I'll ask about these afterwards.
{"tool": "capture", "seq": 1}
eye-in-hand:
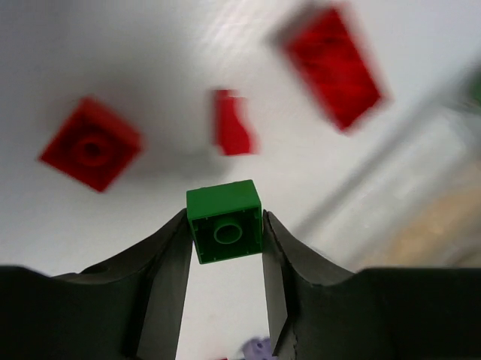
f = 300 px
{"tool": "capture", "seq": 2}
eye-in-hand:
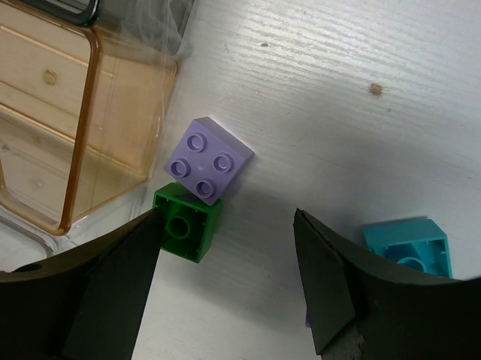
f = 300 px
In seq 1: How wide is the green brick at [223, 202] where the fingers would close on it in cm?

3.3 cm

